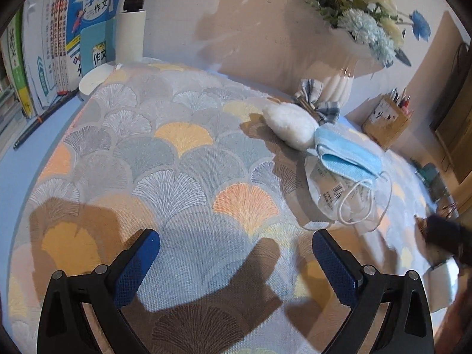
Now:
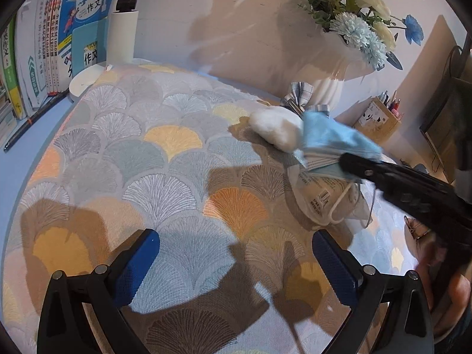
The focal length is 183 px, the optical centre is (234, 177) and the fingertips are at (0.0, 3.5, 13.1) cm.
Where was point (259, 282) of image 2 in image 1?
[269, 279]
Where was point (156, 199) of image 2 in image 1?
[166, 195]
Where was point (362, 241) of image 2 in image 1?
[373, 239]
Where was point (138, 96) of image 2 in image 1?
[148, 94]
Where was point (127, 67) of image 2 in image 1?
[137, 66]
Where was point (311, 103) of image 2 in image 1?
[321, 100]
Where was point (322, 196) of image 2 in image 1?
[336, 190]
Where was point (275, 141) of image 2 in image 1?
[287, 137]
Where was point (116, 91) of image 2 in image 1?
[126, 89]
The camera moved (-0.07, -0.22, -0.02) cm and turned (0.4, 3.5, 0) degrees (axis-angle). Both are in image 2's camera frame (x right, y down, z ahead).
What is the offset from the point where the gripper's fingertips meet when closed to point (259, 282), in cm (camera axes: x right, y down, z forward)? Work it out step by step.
Same point in image 1: (269, 279)
Lens distortion: too large to triangulate
Estimated depth ≈ 11.4 cm
Right of the camera ≈ 1.8 cm
Down from the camera ≈ 7.5 cm
From the fingertips = (right, down, depth) - fingertips = (1.8, 7.5, 11.4) - (0.0, 3.5, 13.1) = (1.8, 4.0, -1.7) cm
Would closing now pinch that exact spot? no
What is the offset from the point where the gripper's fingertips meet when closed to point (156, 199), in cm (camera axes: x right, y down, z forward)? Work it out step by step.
Same point in image 1: (166, 195)
Lens distortion: small
Without the rotation = (166, 195) rotated by (-0.4, -3.5, 0) degrees = (153, 197)
Shift in x = 153 - 156 = -3 px, too small to triangulate
Estimated depth ≈ 12.6 cm
Right of the camera ≈ -5.8 cm
Down from the camera ≈ 1.6 cm
From the fingertips = (right, down, depth) - fingertips = (-5.8, 1.6, 12.6) - (0.0, 3.5, 13.1) = (-5.8, -1.9, -0.5) cm
Would closing now pinch that exact spot? no
